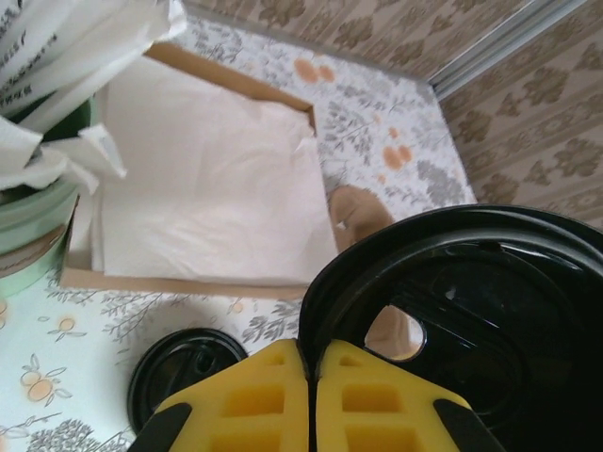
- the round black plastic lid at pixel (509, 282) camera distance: 100 millimeters.
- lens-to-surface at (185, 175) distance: 304 millimeters.
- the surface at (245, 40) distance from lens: 460 millimeters.
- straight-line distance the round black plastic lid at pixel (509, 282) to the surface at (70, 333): 277 millimeters.
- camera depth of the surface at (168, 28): 122 millimeters.
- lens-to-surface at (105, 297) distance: 275 millimeters.
